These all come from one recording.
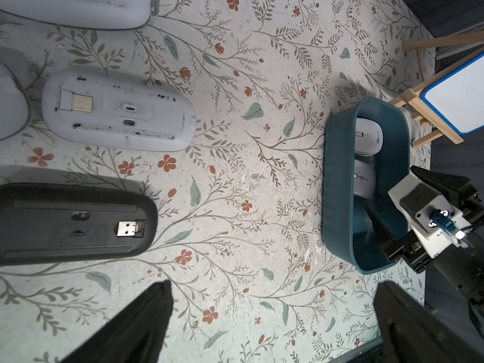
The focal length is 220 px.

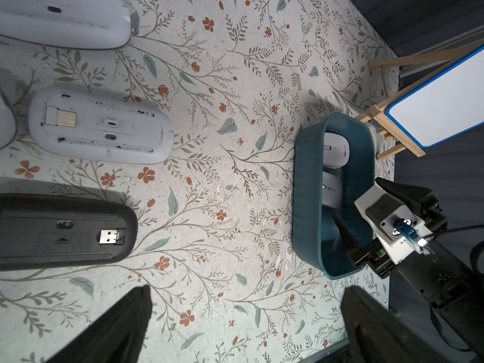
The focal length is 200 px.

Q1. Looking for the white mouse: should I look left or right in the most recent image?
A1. right

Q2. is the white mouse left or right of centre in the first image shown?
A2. right

